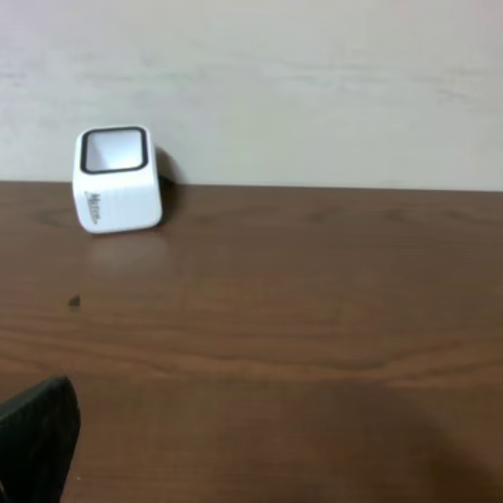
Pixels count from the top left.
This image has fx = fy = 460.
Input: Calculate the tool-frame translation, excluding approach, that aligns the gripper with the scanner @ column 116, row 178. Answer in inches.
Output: 8 inches left; 2 inches down.
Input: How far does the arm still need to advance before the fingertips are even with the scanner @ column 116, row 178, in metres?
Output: 0.39 metres.
